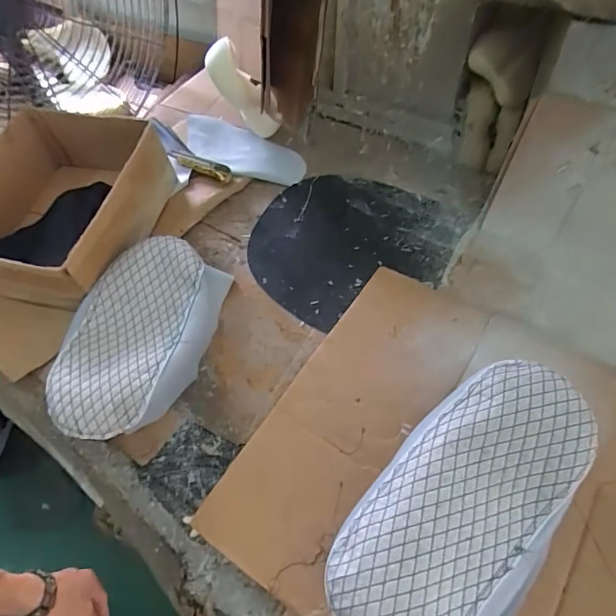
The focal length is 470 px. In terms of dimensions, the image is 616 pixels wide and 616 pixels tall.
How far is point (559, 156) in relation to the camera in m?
0.757

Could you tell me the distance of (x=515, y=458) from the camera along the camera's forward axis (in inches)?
18.77

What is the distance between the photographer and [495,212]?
0.837m

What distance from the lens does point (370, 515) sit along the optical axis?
47.4 centimetres

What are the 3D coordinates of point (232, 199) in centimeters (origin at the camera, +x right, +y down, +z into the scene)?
(-14.3, -20.7, 89.5)

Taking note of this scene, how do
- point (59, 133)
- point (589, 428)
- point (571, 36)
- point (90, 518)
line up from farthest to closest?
point (90, 518)
point (59, 133)
point (571, 36)
point (589, 428)

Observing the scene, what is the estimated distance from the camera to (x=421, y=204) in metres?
0.897

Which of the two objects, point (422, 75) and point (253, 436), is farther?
point (422, 75)

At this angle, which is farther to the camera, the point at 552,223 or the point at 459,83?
the point at 459,83

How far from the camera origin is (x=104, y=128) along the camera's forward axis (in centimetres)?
84.2

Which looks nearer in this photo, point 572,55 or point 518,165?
point 572,55

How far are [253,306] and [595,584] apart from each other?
582 millimetres

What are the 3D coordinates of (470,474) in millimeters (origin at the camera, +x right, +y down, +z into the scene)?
(163, 167, 471)

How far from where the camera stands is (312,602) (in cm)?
55.1

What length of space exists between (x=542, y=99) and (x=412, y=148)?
292 millimetres

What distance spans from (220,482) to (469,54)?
846 mm

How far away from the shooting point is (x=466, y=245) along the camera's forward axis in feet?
2.751

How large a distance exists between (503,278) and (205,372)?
1.694 feet

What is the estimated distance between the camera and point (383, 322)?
753 millimetres

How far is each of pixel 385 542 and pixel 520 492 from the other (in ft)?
0.480

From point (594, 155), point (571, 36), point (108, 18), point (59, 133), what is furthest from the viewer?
point (108, 18)

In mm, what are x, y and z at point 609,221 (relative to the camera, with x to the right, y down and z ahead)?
(493, -142, 768)

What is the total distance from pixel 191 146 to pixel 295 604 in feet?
2.798
